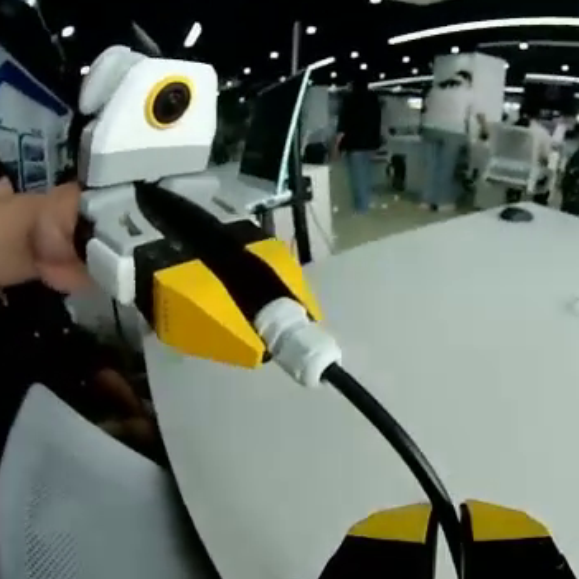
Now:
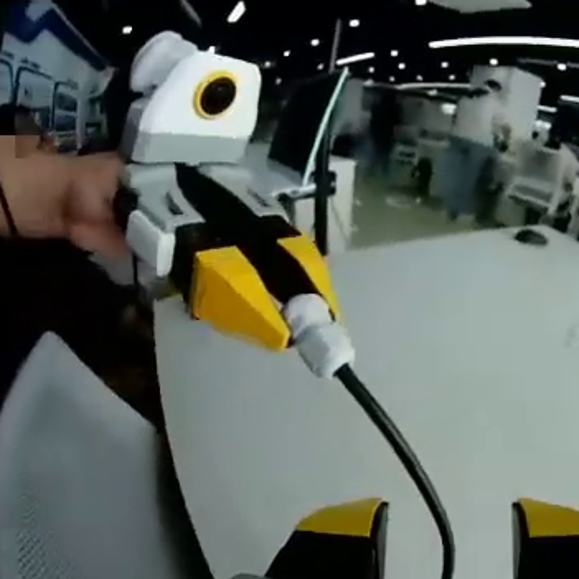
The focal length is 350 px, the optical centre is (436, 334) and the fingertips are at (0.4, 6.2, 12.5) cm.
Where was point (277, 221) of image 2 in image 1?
[245, 227]
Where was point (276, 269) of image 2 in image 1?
[244, 278]
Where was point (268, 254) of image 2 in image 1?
[235, 264]
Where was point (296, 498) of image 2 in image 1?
[311, 512]
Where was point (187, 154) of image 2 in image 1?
[145, 170]
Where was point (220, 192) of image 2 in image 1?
[181, 204]
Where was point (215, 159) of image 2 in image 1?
[175, 171]
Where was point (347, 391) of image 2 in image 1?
[339, 391]
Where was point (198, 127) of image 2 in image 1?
[154, 139]
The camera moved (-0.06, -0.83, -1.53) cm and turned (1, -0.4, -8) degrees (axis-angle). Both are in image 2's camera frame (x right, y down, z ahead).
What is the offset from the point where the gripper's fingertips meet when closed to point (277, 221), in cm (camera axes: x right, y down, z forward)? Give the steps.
In image 1: (245, 227)
Lens distortion: too large to triangulate
Depth ≈ 16.2 cm
Right of the camera ≈ -8.3 cm
Down from the camera ≈ -5.9 cm
From the fingertips = (right, down, depth) − fingertips = (-8.3, -5.9, 16.2) − (0.4, 6.2, 12.5) = (-8.7, -12.1, 3.7) cm
If I closed now, would that point be between the fingertips? no
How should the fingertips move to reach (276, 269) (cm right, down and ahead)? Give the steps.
In image 1: (244, 278)
Lens distortion: too large to triangulate
Depth ≈ 14.7 cm
Right of the camera ≈ -7.4 cm
Down from the camera ≈ -3.0 cm
From the fingertips = (right, down, depth) − fingertips = (-7.4, -3.0, 14.7) − (0.4, 6.2, 12.5) = (-7.8, -9.2, 2.2) cm
If I closed now, would that point be between the fingertips? no
